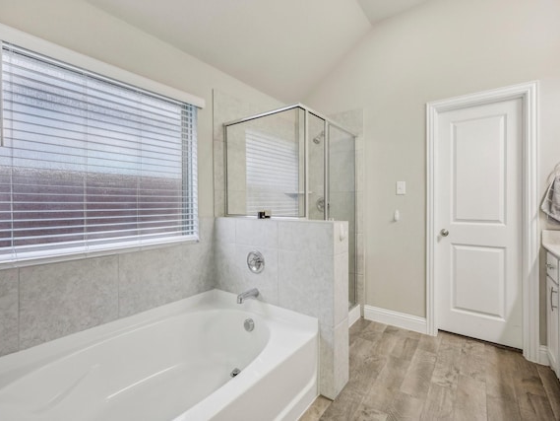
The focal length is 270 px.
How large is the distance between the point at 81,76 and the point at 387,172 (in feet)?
7.74

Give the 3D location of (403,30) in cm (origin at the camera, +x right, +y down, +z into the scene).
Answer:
(113, -165, 240)

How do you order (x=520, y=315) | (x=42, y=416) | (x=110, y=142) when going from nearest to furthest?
(x=42, y=416)
(x=110, y=142)
(x=520, y=315)

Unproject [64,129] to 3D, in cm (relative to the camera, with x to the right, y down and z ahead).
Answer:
(-114, -43, 147)

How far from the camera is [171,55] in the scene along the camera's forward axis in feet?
6.27

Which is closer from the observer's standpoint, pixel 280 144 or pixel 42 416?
pixel 42 416

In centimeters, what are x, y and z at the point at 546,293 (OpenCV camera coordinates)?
(190, 59, 181)

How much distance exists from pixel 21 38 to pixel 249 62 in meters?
1.43

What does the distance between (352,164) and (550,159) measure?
145 cm

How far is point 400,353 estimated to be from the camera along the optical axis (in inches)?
80.1

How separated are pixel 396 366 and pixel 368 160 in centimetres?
177

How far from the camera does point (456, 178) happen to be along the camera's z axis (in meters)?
2.21

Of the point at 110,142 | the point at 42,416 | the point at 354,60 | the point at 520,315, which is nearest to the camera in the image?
the point at 42,416

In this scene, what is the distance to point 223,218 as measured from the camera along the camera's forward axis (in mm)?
2157

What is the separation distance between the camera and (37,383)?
128 centimetres

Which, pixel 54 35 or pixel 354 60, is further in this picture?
pixel 354 60

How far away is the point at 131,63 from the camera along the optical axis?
67.2 inches

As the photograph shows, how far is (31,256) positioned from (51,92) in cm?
84

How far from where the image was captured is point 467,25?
2.09 meters

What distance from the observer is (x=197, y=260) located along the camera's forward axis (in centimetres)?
209

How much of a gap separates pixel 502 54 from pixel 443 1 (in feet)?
2.30

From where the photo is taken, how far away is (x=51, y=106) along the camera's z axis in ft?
4.73

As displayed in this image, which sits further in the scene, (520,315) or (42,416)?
(520,315)
